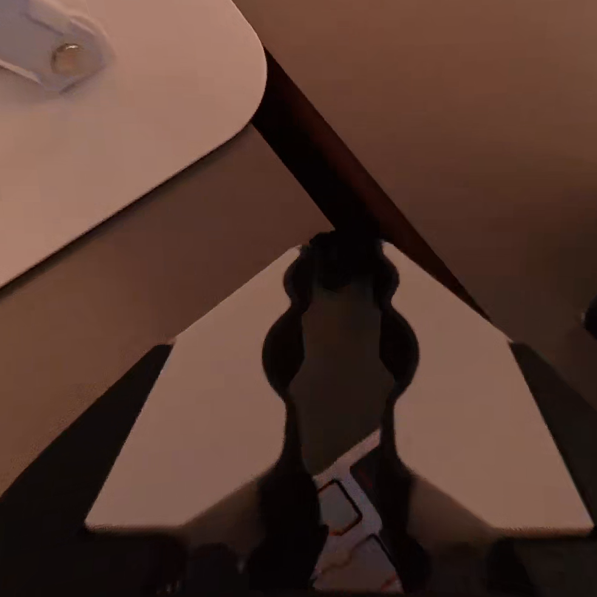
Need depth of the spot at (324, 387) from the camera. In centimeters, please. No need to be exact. 15
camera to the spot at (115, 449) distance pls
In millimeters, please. 76
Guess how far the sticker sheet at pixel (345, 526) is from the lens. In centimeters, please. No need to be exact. 14
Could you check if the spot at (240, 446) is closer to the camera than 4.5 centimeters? No.
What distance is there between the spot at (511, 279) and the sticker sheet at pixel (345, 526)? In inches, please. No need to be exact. 4
